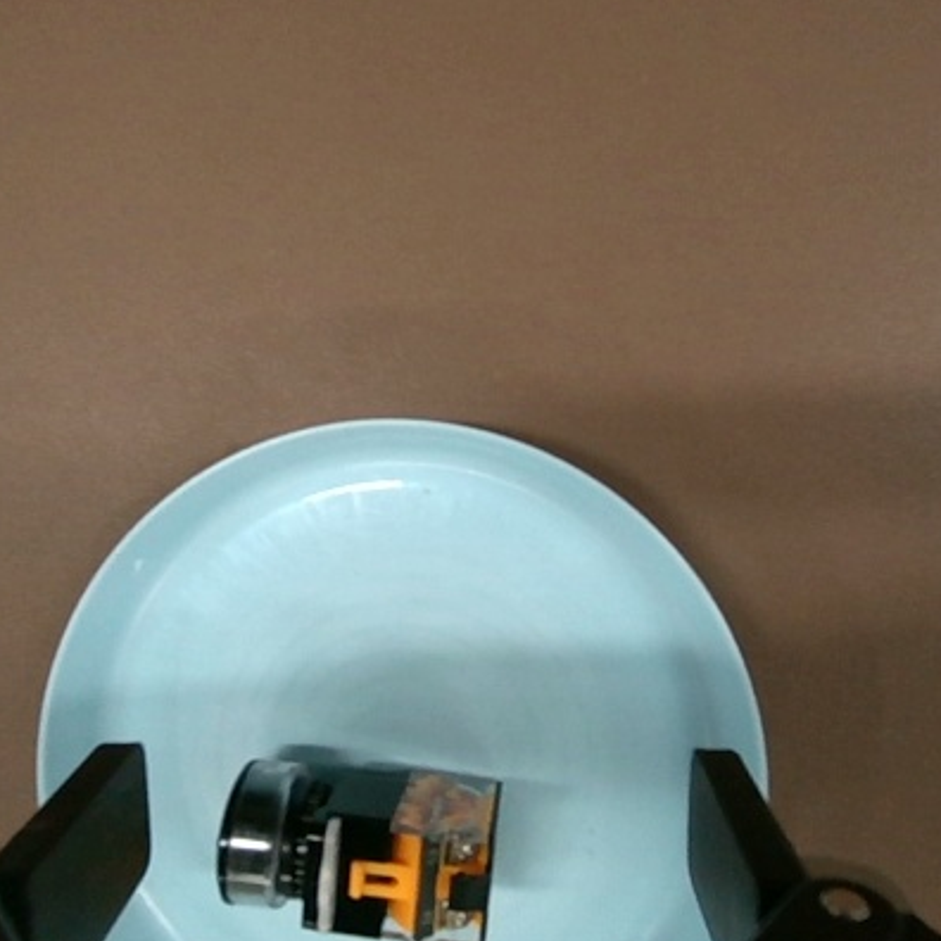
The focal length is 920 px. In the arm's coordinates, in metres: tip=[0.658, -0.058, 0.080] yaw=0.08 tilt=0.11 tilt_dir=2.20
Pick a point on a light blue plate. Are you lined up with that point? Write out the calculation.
Light blue plate: at (402, 592)
Where the gripper would land: (456, 683)
Error right in the image ≈ -0.014 m
Error up in the image ≈ 0.025 m
Image right, in the arm's axes = (cos(yaw), sin(yaw)) = (cos(0.08), sin(0.08)) = (0.997, 0.080)
Image up, in the arm's axes = (-sin(yaw), cos(yaw)) = (-0.080, 0.997)
Move = error right × image right + error up × image up = -0.014 × (0.997, 0.080) + 0.025 × (-0.080, 0.997) = (-0.016, 0.024) m
New position = tip + move = (0.658, -0.058) + (-0.016, 0.024) = (0.642, -0.034) m
Length of the move = √((-0.016)² + 0.024²) = 0.029 m
Lined up (within 0.02 m)? 0.029 ≥ 0.02, so no
